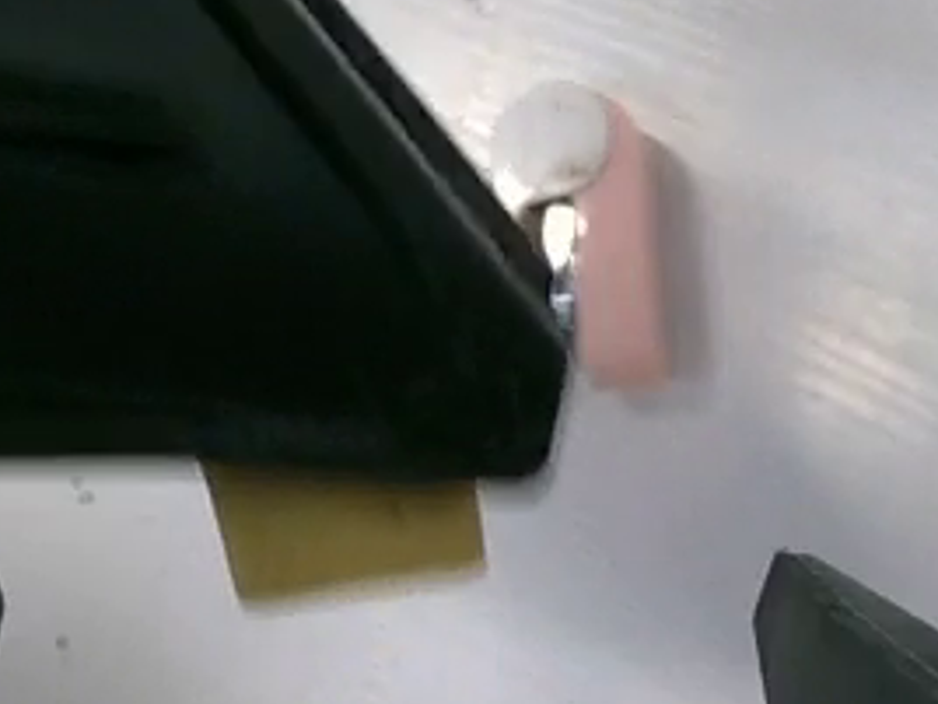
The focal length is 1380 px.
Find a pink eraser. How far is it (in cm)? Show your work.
Pixel: (621, 243)
Edge pixels: (619, 106), (625, 386)
Span in the image = √((625 - 619)² + (386 - 106)²) = 280 px
Real span ≈ 6.0 cm
Distance from the camera = focal length · real span / span in the image = 1380 · 6.0 / 280 = 29.6 cm
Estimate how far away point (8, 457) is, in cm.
9.8
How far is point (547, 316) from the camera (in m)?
0.106
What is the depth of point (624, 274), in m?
0.294
